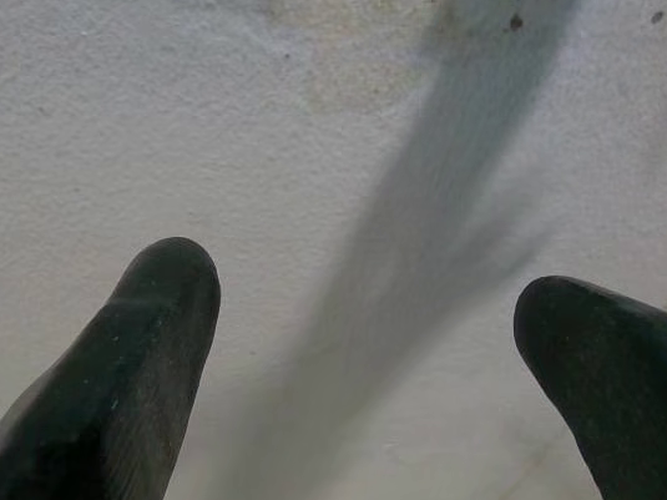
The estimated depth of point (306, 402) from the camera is 0.300 meters.
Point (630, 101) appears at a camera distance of 0.187 meters.
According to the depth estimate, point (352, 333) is 0.261 meters from the camera.
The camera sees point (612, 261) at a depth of 0.249 meters.
